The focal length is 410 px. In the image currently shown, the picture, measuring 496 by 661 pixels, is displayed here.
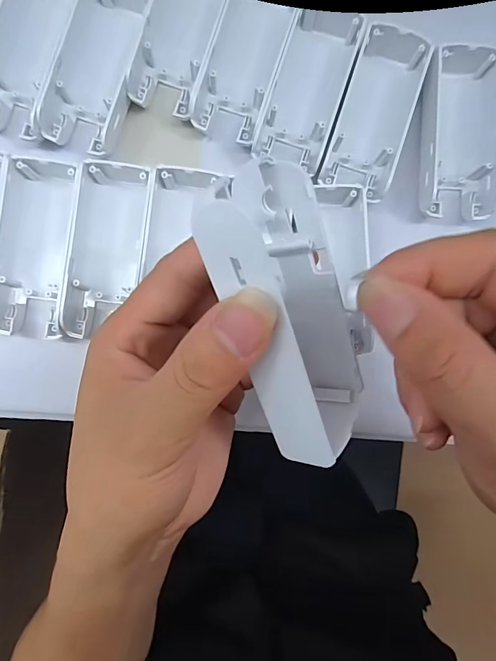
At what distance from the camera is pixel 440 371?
11.7cm

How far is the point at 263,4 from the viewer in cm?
27.7

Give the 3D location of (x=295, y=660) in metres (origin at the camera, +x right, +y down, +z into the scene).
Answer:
(0.032, 0.222, 0.276)

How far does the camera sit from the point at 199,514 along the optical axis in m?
0.186

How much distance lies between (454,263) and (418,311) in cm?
1.9

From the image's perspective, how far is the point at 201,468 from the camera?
0.602ft

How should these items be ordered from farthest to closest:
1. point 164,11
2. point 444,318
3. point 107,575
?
point 164,11
point 107,575
point 444,318

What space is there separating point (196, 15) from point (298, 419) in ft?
0.929

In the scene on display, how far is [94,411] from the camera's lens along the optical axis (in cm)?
15.6

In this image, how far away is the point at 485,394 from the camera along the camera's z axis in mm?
116

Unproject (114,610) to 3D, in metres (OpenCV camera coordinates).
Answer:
(-0.065, 0.137, 0.201)

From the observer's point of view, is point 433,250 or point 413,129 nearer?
point 433,250

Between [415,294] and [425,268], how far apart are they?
0.033ft

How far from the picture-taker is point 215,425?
190 mm

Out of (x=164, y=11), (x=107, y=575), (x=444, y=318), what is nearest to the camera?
(x=444, y=318)

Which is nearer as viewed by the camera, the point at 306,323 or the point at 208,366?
the point at 208,366

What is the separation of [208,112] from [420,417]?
23.3cm

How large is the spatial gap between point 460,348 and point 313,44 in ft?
0.853

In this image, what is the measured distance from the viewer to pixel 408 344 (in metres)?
0.123

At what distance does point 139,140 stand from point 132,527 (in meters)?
0.243

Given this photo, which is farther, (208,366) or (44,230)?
(44,230)

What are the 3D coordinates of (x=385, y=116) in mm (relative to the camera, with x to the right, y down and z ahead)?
(95, -148, 283)

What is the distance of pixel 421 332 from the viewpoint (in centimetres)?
12.1
